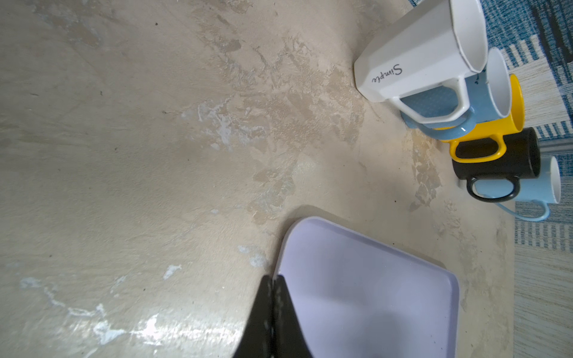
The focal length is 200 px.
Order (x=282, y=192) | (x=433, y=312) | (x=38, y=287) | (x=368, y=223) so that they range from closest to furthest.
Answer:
(x=38, y=287), (x=282, y=192), (x=368, y=223), (x=433, y=312)

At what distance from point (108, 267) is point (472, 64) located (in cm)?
35.5

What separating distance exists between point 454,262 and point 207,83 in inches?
19.60

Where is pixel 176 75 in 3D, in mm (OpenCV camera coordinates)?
(-81, -75, 163)

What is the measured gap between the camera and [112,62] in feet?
0.47

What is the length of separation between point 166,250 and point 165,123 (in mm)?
91

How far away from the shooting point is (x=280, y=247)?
0.647 ft

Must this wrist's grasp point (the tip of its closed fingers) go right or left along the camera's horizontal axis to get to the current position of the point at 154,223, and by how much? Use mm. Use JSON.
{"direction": "left", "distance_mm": 91}

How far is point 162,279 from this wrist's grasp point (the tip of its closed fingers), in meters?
0.10

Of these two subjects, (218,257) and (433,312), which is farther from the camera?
(433,312)

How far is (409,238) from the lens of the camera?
0.31 meters

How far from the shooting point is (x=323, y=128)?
237 millimetres

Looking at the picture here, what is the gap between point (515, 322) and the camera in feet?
1.68

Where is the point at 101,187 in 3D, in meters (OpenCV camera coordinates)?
(-0.118, 0.009, 0.135)

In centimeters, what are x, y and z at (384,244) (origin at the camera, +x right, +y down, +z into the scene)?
(14.1, 8.7, 26.1)

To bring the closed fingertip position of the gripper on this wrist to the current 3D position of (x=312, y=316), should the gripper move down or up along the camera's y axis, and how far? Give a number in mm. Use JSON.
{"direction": "down", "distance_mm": 88}

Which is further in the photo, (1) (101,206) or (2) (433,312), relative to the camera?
(2) (433,312)

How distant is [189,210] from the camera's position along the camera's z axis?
16.1cm

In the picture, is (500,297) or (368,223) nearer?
(368,223)

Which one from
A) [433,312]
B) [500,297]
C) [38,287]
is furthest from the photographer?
[500,297]

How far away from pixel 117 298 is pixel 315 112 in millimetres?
232

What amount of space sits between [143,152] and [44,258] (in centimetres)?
8.0

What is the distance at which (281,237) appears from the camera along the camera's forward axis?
19.9 centimetres

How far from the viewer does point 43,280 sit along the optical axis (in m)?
0.12

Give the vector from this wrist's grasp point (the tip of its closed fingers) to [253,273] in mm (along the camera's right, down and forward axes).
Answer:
(-21, 35, 87)

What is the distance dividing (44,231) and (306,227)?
0.643 feet

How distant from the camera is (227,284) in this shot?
6.73 inches
